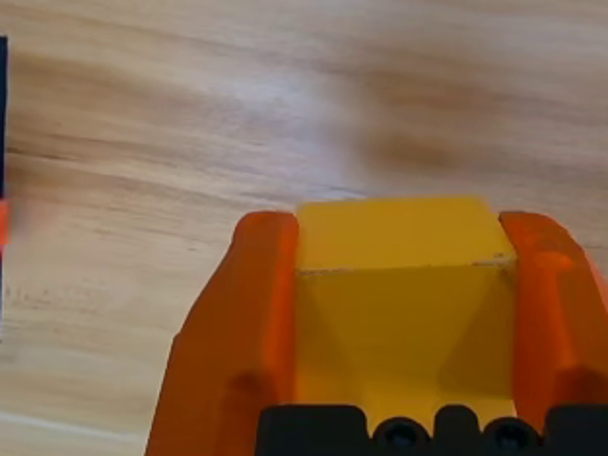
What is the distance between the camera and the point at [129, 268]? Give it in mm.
247 millimetres
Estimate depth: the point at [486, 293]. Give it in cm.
12.9 centimetres
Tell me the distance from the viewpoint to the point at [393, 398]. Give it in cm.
13.7 centimetres
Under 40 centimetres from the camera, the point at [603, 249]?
Yes
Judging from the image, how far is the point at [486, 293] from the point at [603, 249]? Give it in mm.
113 millimetres
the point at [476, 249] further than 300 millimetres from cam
No
